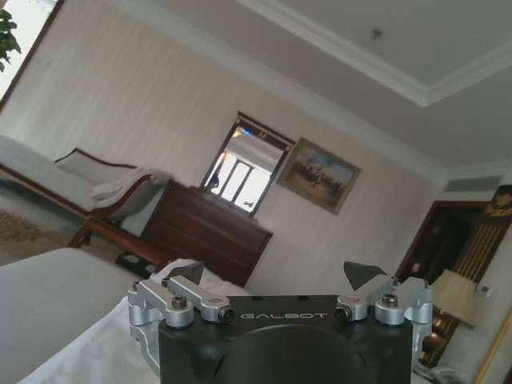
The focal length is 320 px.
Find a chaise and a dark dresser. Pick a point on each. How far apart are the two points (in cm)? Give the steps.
Chaise: at (93, 187), depth: about 311.7 cm
Dark dresser: at (193, 224), depth: about 306.7 cm
Difference in the image plane: about 106.7 cm
Depth difference = 311.7 - 306.7 = 5.0 cm
Straight-line distance = sqrt(difference in the image plane^2 + depth difference^2) = sqrt(106.7^2 + 5.0^2) = 106.8 cm
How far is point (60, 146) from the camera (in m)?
3.421
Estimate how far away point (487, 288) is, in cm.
236.8
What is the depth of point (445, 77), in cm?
238.2
